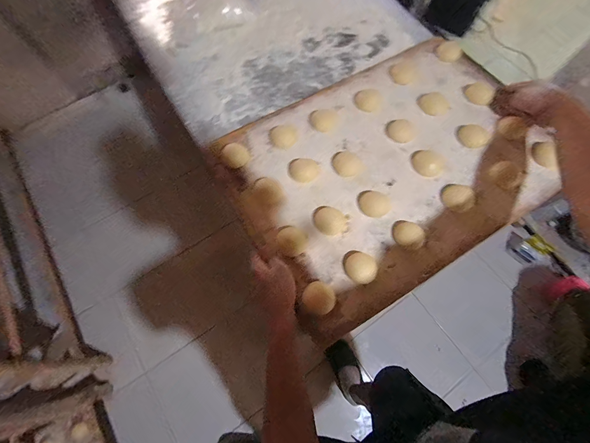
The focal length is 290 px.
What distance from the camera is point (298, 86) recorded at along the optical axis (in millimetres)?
667

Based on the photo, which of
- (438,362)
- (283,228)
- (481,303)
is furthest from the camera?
(481,303)

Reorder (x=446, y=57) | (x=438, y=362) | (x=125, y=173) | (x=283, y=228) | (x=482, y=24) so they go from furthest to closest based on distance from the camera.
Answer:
(x=482, y=24) → (x=125, y=173) → (x=438, y=362) → (x=446, y=57) → (x=283, y=228)

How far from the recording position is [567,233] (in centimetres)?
131.6

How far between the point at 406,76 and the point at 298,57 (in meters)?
0.255

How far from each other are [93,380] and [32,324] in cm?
31.5

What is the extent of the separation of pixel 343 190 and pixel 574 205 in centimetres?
132.0

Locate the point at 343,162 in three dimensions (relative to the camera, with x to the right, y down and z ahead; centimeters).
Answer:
(9.1, -11.0, 54.2)

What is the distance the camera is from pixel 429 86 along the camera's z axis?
60.8cm

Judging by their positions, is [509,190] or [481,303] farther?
[481,303]

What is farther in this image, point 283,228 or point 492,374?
point 492,374

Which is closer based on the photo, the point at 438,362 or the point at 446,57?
the point at 446,57

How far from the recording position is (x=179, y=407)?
1.250m

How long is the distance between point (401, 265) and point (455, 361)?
42.97 inches

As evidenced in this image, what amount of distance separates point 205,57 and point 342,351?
1199mm

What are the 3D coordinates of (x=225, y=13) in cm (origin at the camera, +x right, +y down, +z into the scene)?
(-17.0, -50.5, 70.0)

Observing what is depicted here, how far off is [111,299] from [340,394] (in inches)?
43.87

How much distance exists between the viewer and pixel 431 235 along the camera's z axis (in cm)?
48.7

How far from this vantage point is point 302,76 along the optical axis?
2.238ft

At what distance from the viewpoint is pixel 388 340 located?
1.277 m

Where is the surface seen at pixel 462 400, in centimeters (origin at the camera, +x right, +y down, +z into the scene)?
(69.0, 73.6, 118.9)

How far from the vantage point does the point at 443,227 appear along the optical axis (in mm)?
497

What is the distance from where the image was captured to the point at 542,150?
0.558 meters
